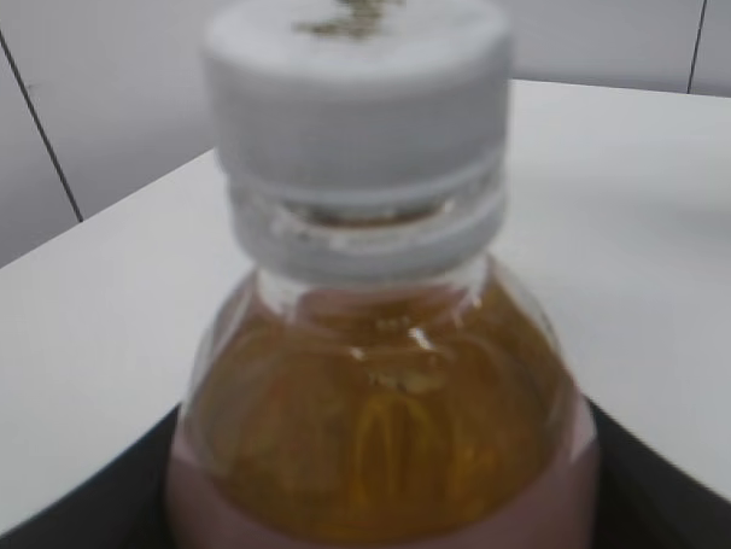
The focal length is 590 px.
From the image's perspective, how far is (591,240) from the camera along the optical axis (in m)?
0.36

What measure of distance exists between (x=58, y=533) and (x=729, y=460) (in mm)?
253

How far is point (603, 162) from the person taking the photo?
430 mm

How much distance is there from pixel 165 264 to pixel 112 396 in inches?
4.28

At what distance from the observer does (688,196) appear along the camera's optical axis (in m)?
0.39

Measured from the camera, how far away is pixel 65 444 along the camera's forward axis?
0.28m

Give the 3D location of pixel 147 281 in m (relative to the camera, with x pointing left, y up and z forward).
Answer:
(0.137, -0.004, 0.377)

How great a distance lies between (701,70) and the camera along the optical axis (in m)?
0.52

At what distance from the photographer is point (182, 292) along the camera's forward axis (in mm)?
362

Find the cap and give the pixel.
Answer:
[358,77]

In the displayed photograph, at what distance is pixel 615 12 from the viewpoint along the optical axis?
0.53 m

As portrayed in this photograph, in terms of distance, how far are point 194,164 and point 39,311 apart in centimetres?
18.3

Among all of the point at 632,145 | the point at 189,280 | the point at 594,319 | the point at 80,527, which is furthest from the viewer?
the point at 632,145

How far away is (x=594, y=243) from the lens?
35.8 centimetres

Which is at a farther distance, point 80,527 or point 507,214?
point 507,214

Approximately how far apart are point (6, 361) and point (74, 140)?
220mm

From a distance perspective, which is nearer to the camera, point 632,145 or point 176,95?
point 632,145

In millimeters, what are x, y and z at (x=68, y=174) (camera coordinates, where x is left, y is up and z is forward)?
(244, 82, 489)
